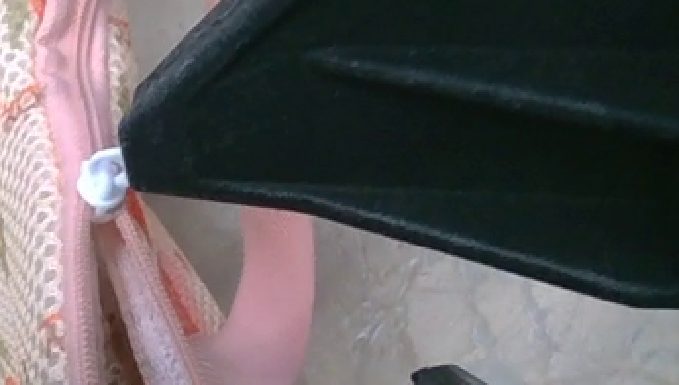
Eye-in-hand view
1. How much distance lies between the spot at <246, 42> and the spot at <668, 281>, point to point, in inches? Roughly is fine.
2 in
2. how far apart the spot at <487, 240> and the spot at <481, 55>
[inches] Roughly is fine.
1 in
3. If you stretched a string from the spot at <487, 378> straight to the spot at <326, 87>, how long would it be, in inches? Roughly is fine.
8 in
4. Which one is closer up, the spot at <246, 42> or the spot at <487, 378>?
the spot at <246, 42>
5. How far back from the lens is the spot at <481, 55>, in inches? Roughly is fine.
4 in
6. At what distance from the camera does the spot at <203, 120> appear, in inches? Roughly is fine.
5 in
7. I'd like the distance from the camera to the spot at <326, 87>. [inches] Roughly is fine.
4 in
